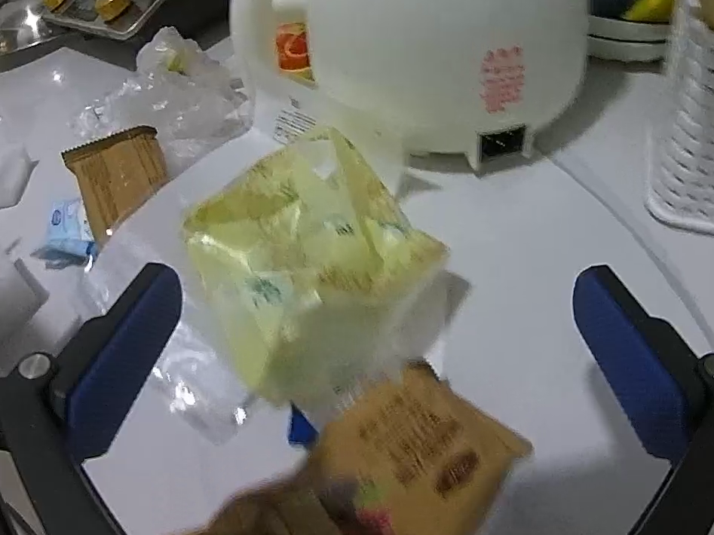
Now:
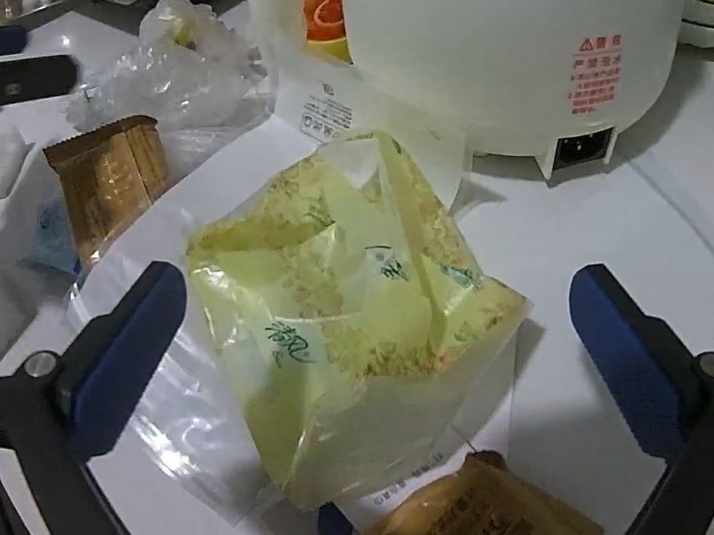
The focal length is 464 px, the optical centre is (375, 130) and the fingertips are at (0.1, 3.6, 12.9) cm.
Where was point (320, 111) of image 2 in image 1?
[290, 122]
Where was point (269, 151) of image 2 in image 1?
[249, 152]
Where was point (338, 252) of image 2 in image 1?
[303, 220]
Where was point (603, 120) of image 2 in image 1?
[514, 117]
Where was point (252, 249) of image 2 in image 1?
[236, 220]
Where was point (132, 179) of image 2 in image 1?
[138, 174]
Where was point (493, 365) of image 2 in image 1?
[420, 296]
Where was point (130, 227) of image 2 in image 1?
[136, 211]
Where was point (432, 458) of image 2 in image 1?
[378, 375]
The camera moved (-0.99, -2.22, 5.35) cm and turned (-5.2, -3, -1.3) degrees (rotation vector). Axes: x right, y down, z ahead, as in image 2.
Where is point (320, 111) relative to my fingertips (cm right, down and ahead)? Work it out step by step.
Same point in image 1: (290, 122)
Lens distortion: small
With the camera's turn undone = (290, 122) rotated by (5.2, 3, 1.3) degrees = (315, 78)
Disparity in y = 78 − 111 = -33 px
Pixels from centre = 78 − 130 = -52 px
Depth = (focal length × move down − pixels from centre × move ahead) ÷ disparity = (464 × (-2.22) − (-52) × 5.35) ÷ (-33) = (-1030.08 − (-278.2)) ÷ (-33) = -751.88 ÷ (-33) = 22.8 cm
Right of the camera = (x − centre x) × depth ÷ focal length = (320 − 375) × 22.8 ÷ 464 = -2.7 cm
Down from the camera = (y − centre y) × depth ÷ focal length = (111 − 130) × 22.8 ÷ 464 = -0.9 cm
Offset = (right, down, depth) − fingertips = (-2.7, -0.9, 22.8) − (0.1, 3.6, 12.9) = (-2.8, -4.5, 9.9) cm
Between the fingers? no
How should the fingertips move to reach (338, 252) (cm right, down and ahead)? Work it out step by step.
Same point in image 1: (303, 220)
Lens distortion: small
With the camera's turn undone = (303, 220) rotated by (5.2, 3, 1.3) degrees = (327, 175)
Disparity in y = 175 − 252 = -77 px
Pixels from centre = 175 − 130 = 45 px
Depth = (focal length × move down − pixels from centre × move ahead) ÷ disparity = (464 × (-2.22) − 45 × 5.35) ÷ (-77) = (-1030.08 − 240.75) ÷ (-77) = -1270.83 ÷ (-77) = 16.5 cm
Right of the camera ≈ -1.3 cm
Down from the camera ≈ 4.5 cm
Offset = (right, down, depth) − fingertips = (-1.3, 4.5, 16.5) − (0.1, 3.6, 12.9) = (-1.4, 0.9, 3.6) cm
Between the fingers? no
